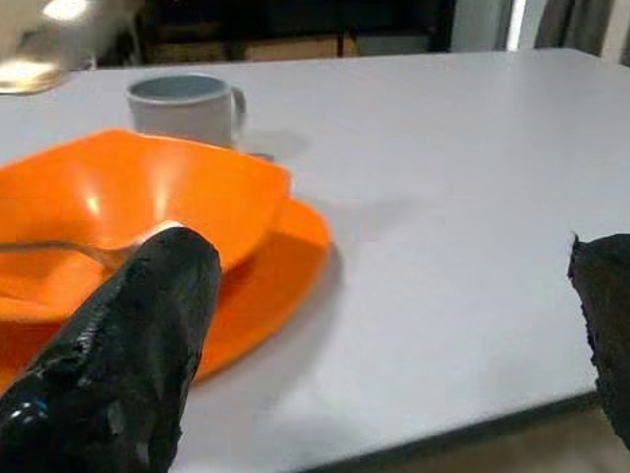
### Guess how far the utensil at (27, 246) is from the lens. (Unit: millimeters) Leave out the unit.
306

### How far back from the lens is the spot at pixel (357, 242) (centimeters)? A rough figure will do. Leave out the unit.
37

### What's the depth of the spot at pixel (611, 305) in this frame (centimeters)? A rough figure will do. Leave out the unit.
8

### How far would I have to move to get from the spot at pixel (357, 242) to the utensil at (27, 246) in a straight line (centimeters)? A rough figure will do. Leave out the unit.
19

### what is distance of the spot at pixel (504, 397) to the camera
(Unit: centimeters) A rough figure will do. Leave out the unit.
25

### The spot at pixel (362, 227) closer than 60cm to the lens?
Yes.

